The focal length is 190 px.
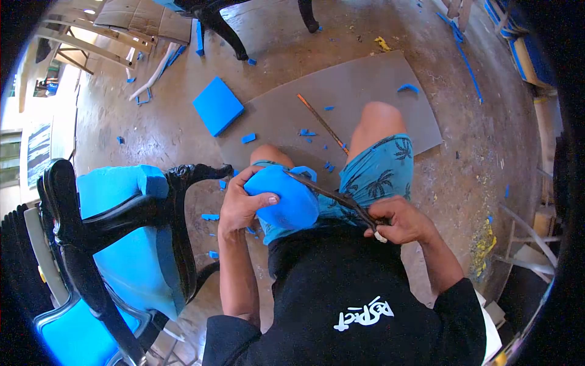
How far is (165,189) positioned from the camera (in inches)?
13.80

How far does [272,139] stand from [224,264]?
0.494m

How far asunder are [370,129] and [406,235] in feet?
0.898

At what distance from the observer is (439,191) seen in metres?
0.629

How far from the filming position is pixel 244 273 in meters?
0.331

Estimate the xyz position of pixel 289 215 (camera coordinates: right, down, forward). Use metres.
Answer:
(0.008, 0.059, 0.309)

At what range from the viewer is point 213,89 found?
2.308 feet

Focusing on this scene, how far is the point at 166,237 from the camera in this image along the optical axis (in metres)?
0.347

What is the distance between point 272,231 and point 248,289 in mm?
175

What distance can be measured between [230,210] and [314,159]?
1.489 ft

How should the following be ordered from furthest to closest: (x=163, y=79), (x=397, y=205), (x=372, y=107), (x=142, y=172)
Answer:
(x=163, y=79) > (x=372, y=107) > (x=142, y=172) > (x=397, y=205)

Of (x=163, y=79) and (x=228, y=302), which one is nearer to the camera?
(x=228, y=302)

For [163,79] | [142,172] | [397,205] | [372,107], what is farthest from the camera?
[163,79]

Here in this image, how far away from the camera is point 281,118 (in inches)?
27.09

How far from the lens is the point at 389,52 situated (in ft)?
1.896

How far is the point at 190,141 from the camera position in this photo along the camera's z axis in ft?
2.586

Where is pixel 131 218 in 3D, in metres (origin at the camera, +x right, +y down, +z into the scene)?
(-0.296, 0.075, 0.268)

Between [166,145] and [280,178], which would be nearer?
[280,178]

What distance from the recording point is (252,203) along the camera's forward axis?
11.46 inches

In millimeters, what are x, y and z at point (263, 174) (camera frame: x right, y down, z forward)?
(-31, -8, 279)

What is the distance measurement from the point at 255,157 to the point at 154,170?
357 mm

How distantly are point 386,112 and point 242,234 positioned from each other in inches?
17.30

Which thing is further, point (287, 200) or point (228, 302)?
point (228, 302)
